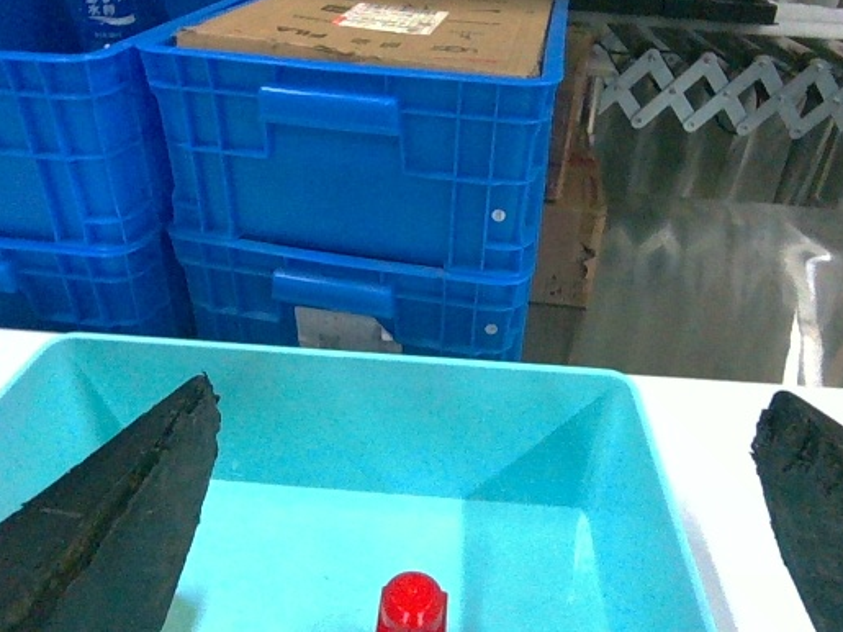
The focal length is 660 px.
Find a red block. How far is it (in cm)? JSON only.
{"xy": [413, 608], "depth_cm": 28.9}
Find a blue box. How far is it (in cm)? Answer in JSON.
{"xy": [549, 388], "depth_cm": 35.4}
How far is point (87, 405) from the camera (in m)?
0.37
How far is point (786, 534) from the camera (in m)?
0.09
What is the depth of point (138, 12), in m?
0.80
